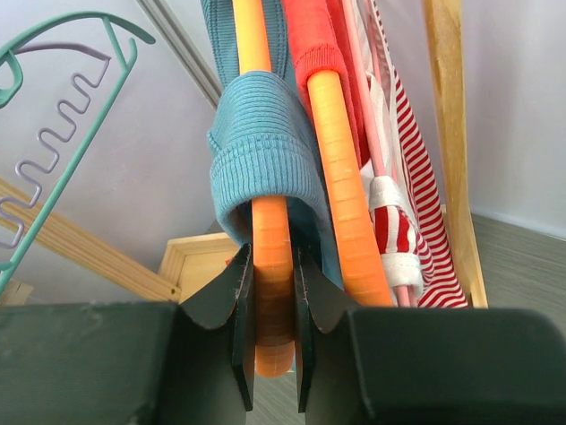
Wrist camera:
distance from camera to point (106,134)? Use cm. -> The depth is 58.6cm.
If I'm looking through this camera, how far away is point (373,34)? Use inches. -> The depth is 7.3in.
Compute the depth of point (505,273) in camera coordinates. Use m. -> Roughly 0.483m.
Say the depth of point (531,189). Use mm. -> Point (531,189) sits about 454mm away.
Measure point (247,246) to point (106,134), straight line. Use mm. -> About 552mm apart.
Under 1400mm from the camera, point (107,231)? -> Yes.
